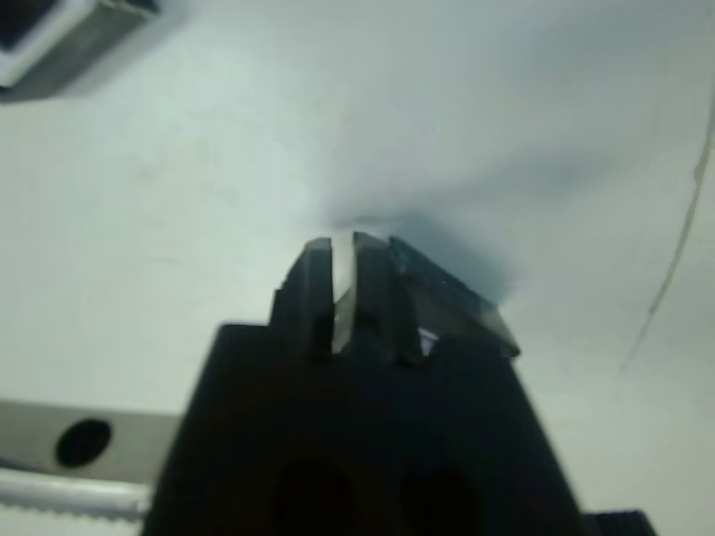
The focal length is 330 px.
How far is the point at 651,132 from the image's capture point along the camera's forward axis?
3.99 inches

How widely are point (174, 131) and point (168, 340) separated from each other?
4.01 inches

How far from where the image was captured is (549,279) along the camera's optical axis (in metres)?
0.13

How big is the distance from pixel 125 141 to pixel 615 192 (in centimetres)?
17.2

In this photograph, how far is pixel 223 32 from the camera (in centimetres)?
9.9

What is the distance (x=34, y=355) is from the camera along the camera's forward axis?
0.591ft

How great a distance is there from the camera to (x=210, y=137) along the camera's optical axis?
0.376 feet

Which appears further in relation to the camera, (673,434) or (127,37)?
(673,434)

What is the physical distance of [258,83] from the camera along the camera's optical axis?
105 mm

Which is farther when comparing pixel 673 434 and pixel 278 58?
pixel 673 434

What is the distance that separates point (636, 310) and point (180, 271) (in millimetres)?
192

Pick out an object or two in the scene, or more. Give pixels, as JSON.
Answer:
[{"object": "lid", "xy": [454, 293]}]

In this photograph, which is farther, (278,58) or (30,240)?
(30,240)

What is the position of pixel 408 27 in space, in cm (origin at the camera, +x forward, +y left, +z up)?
(9.5, -1.9, 7.0)

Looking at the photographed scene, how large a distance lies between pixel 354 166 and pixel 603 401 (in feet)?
0.54

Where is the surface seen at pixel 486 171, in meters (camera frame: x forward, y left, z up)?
(0.112, -0.049, 0.034)

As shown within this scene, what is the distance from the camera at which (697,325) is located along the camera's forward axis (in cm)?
13.4

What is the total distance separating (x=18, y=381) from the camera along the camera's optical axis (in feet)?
0.63
